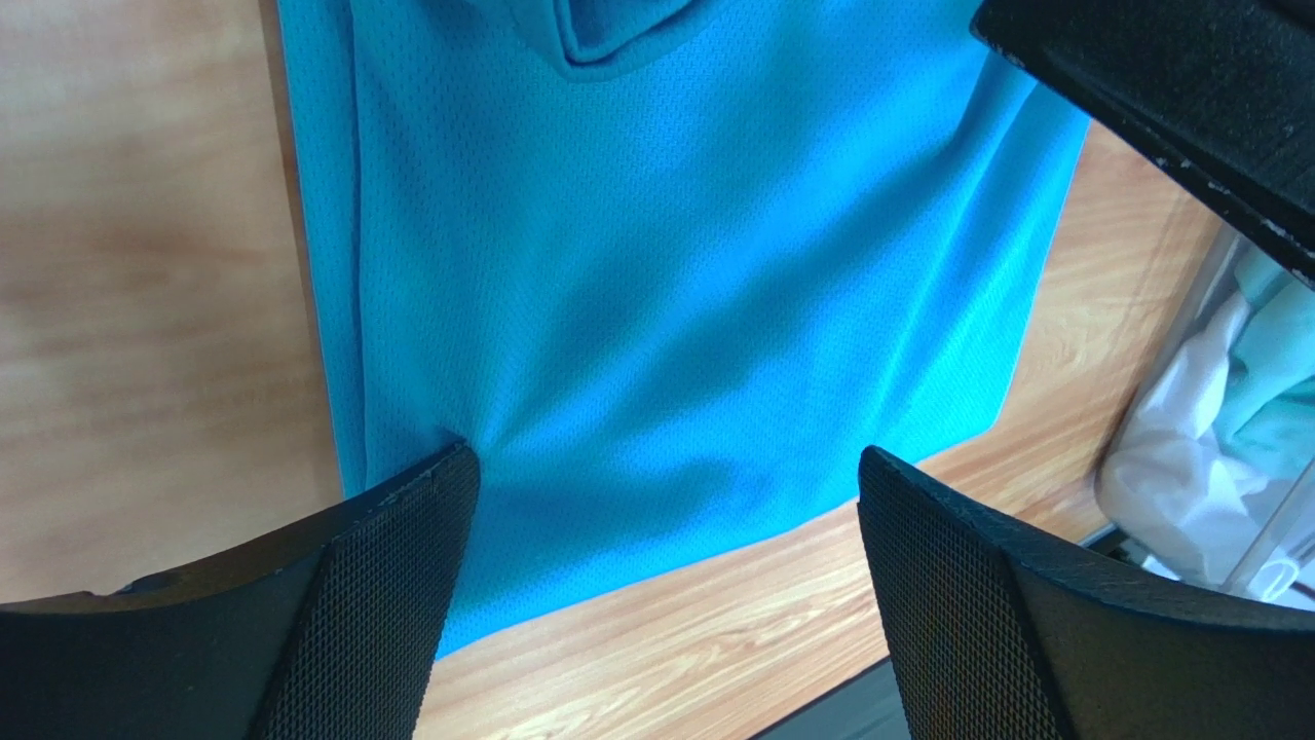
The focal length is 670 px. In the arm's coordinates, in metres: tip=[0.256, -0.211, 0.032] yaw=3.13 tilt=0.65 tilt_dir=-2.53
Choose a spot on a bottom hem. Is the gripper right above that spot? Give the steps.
Bottom hem: pixel (742, 531)
Where the gripper would land: (626, 424)
Error right in the picture ≈ 0.038 m
Error up in the picture ≈ -0.052 m
Picture right, in the arm's axes = (cos(yaw), sin(yaw)) = (cos(3.13), sin(3.13)) = (-1.000, 0.012)
Picture up, in the arm's axes = (-sin(yaw), cos(yaw)) = (-0.012, -1.000)
Move = error right × picture right + error up × picture up = 0.038 × (-1.000, 0.012) + (-0.052) × (-0.012, -1.000) = (-0.037, 0.052) m
Target = tip + move = (0.256, -0.211) + (-0.037, 0.052) = (0.219, -0.159) m
Length of the move = √((-0.037)² + 0.052²) = 0.064 m
Lined up (within 0.02 m)? 0.064 ≥ 0.02, so no
